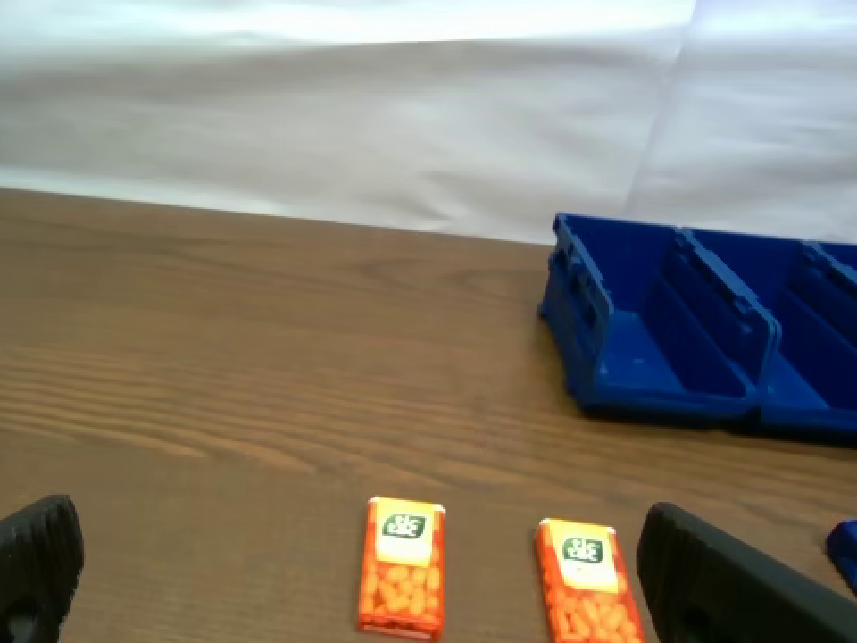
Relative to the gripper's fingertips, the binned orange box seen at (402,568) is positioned 17 millimeters right, 141 millimeters down and 114 millimeters forward.
